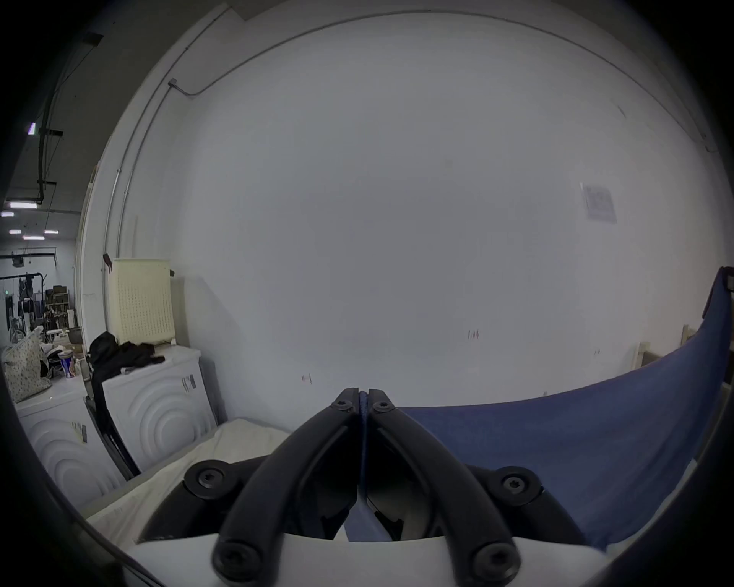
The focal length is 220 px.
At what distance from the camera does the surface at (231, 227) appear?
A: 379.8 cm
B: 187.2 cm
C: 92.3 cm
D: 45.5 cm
C
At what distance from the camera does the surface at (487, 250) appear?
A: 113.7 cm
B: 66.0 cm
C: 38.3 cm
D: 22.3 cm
B
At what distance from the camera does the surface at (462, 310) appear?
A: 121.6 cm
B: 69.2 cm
B
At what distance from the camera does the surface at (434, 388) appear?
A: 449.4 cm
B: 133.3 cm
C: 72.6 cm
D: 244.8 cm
C
